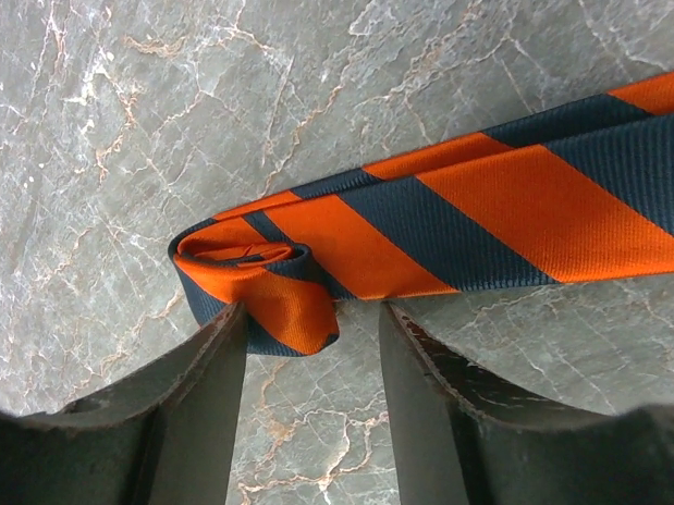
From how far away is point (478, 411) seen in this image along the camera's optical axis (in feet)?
0.224

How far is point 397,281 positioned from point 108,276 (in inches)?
5.95

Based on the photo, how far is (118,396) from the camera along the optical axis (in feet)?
0.253

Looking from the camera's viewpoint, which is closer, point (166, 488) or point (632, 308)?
point (166, 488)

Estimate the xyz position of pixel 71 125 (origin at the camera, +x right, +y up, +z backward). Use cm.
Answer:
(-11.7, 5.6, -20.2)

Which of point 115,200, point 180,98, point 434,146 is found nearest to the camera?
point 434,146

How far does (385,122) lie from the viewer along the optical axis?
135 millimetres

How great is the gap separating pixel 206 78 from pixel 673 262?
145 mm

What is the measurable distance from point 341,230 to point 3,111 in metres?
0.196

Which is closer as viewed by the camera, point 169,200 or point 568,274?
point 568,274

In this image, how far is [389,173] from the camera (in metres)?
0.133

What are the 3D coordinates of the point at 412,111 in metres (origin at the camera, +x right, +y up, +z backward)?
(0.021, 0.039, -0.131)

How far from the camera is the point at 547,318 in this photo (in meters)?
0.129

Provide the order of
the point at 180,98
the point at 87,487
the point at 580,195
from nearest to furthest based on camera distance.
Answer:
1. the point at 87,487
2. the point at 580,195
3. the point at 180,98

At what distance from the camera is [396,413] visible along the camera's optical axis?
118 millimetres

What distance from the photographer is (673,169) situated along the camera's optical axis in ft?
0.320

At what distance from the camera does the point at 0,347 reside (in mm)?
296

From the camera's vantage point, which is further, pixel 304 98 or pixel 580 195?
pixel 304 98

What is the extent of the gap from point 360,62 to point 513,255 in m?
0.068

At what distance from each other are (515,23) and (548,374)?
0.093 metres

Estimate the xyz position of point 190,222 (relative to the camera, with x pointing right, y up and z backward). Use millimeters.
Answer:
(-58, 12, -183)

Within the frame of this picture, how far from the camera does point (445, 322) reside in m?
0.143

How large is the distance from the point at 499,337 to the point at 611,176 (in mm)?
55
